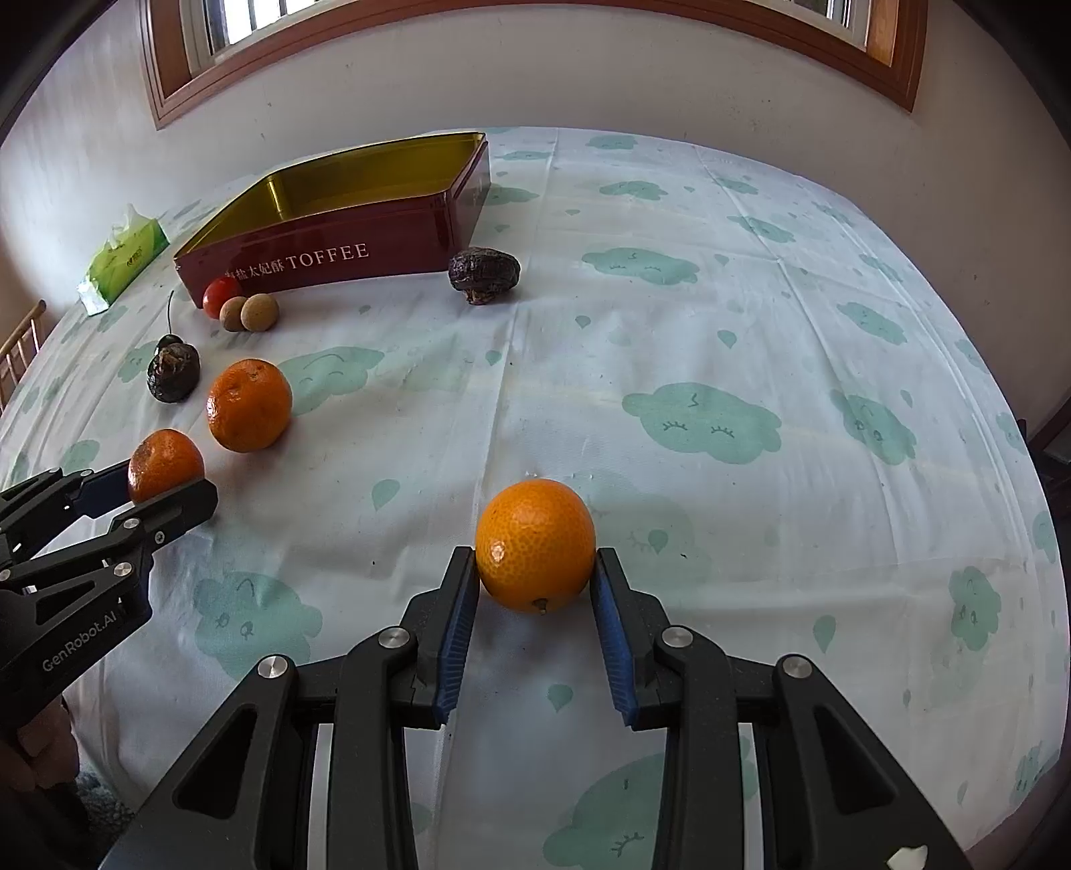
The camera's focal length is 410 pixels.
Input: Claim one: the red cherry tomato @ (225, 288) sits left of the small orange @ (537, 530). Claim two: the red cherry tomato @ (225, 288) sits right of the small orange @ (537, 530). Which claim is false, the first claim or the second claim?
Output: the second claim
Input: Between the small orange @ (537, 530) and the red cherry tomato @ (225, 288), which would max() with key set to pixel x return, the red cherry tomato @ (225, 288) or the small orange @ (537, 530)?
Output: the small orange
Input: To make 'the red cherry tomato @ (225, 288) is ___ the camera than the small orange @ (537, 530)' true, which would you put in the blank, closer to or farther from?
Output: farther from
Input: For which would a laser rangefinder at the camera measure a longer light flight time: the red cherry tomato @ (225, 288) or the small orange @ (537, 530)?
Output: the red cherry tomato
